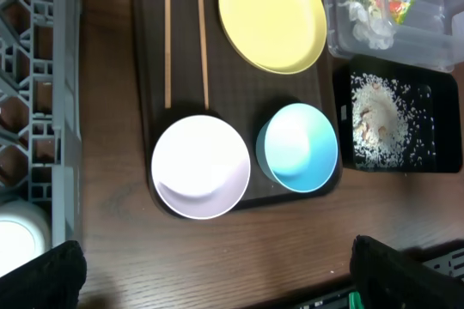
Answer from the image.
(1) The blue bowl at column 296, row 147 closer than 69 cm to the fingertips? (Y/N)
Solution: Y
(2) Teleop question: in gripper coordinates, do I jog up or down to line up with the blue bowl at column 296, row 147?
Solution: down
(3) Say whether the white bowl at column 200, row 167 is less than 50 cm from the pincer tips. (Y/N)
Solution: Y
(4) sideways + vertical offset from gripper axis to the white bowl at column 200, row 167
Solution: 1.6 cm to the left, 10.3 cm down
